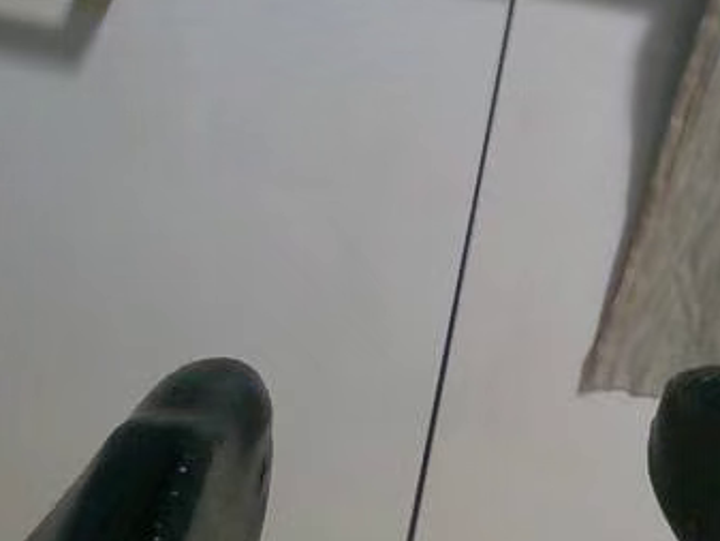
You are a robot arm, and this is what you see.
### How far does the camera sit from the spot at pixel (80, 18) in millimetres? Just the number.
441

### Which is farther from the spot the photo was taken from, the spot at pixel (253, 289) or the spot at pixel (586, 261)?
spot at pixel (253, 289)

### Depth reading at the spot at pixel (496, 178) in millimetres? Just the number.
427

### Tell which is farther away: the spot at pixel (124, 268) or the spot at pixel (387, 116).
spot at pixel (124, 268)

